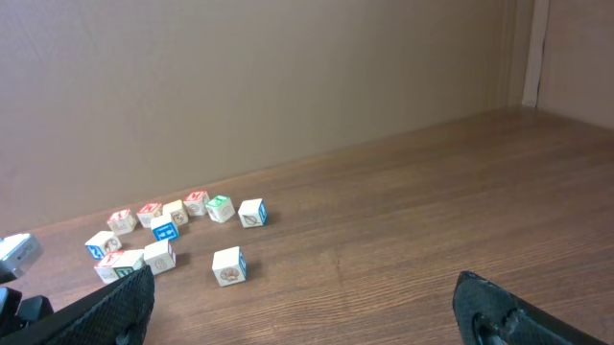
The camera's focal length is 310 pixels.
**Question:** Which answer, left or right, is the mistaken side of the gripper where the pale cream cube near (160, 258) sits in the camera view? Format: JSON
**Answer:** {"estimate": "right"}

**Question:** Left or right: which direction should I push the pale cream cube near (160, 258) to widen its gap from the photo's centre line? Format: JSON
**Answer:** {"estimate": "left"}

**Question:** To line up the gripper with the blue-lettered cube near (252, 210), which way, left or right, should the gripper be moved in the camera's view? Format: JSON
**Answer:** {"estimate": "left"}

